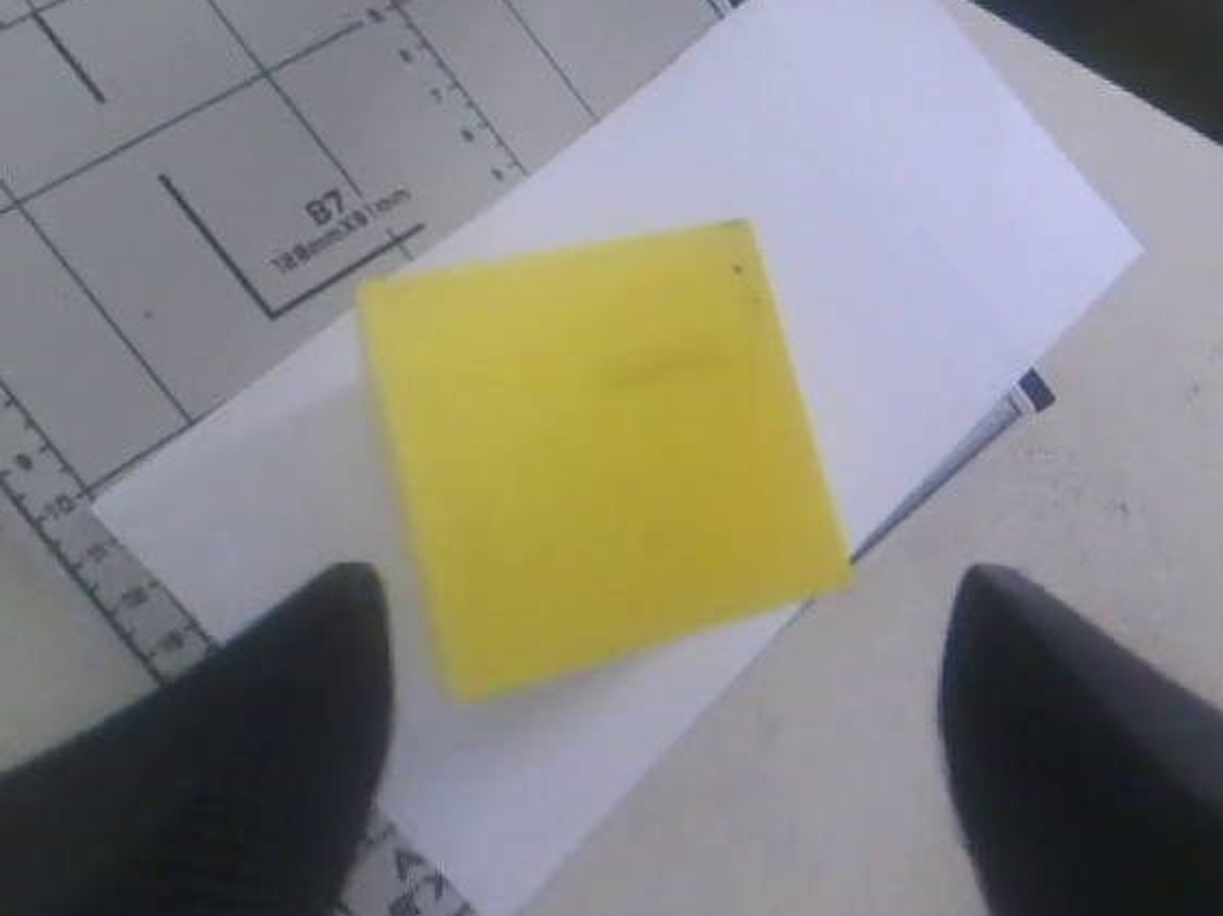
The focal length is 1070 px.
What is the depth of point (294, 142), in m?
0.214
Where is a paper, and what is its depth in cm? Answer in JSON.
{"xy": [612, 481], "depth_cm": 15.5}
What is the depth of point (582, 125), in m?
0.231
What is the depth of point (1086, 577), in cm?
28.0
